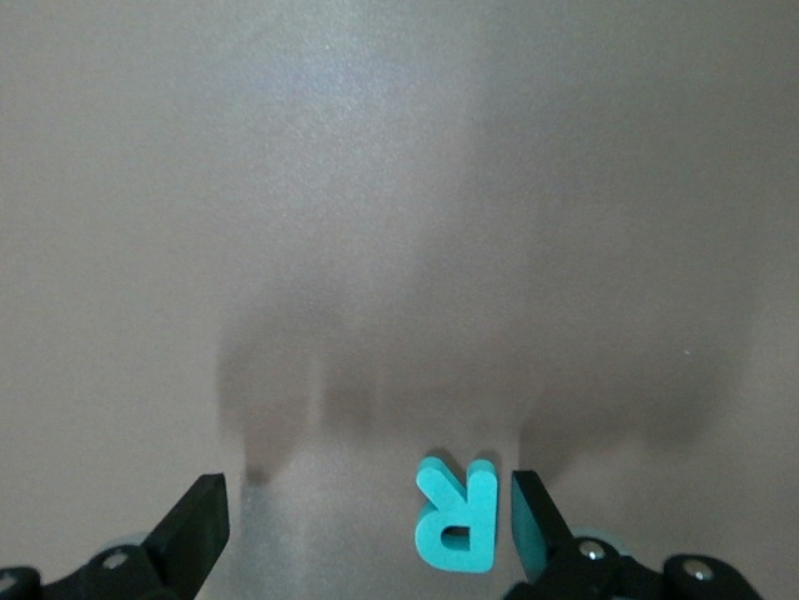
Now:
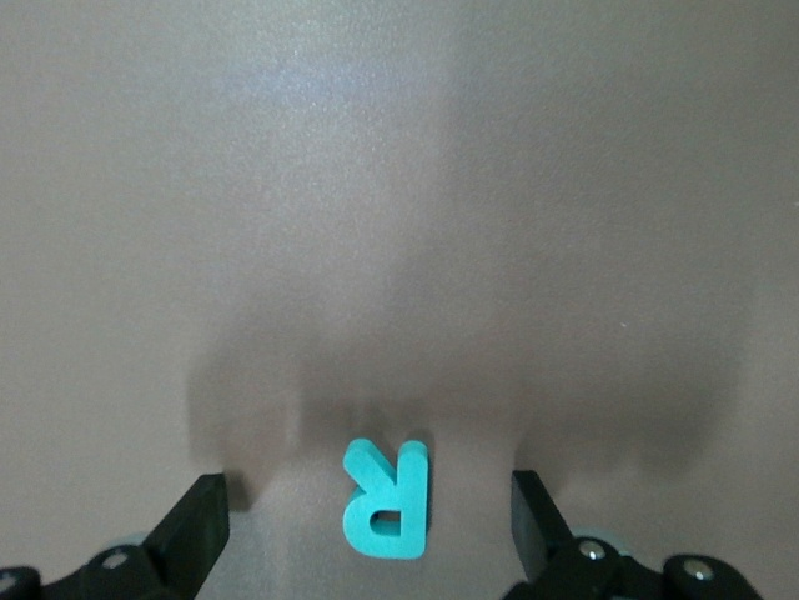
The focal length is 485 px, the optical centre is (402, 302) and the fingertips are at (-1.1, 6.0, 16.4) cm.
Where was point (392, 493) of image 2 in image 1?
[463, 510]
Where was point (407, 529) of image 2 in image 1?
[476, 545]
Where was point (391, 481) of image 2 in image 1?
[462, 499]
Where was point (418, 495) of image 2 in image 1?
[487, 513]
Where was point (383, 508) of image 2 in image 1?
[454, 524]
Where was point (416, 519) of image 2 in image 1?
[485, 535]
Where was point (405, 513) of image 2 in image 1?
[474, 529]
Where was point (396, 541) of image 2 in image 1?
[465, 556]
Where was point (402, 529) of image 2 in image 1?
[471, 544]
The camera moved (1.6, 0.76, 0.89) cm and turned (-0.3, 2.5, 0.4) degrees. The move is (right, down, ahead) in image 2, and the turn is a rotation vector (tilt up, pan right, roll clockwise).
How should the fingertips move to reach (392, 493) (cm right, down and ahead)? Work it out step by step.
Same point in image 1: (463, 510)
Lens distortion: small
With the camera's turn undone = (463, 510) rotated by (0.3, -2.5, -0.4) degrees = (443, 506)
Disparity in x = 443 - 392 = 51 px
Pixels from centre = 443 - 402 = 41 px
Depth = (focal length * move right - pixels from centre * move ahead) / disparity = (485 * 1.6 - 41 * 0.89) / 51 = (776 - 36.49) / 51 = 739.51 / 51 = 14.5 cm
Right of the camera = (x - centre x) * depth / focal length = (392 - 402) * 14.5 / 485 = -0.3 cm
Down from the camera = (y - centre y) * depth / focal length = (493 - 302) * 14.5 / 485 = 5.7 cm
From the fingertips = (right, down, depth) - fingertips = (-0.3, 5.7, 14.5) - (-1.1, 6.0, 16.4) = (0.8, -0.3, -1.9) cm
Would closing now pinch that exact spot? yes
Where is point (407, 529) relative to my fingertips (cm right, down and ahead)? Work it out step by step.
Same point in image 1: (476, 545)
Lens distortion: small
With the camera's turn undone = (476, 545) rotated by (0.3, -2.5, -0.4) degrees = (456, 540)
Disparity in x = 456 - 407 = 49 px
Pixels from centre = 456 - 402 = 54 px
Depth = (focal length * move right - pixels from centre * move ahead) / disparity = (485 * 1.6 - 54 * 0.89) / 49 = (776 - 48.06) / 49 = 727.94 / 49 = 14.9 cm
Right of the camera = (x - centre x) * depth / focal length = (407 - 402) * 14.9 / 485 = 0.2 cm
Down from the camera = (y - centre y) * depth / focal length = (529 - 302) * 14.9 / 485 = 7.0 cm
From the fingertips = (right, down, depth) - fingertips = (0.2, 7.0, 14.9) - (-1.1, 6.0, 16.4) = (1.3, 1.0, -1.5) cm
Would closing now pinch that exact spot? yes
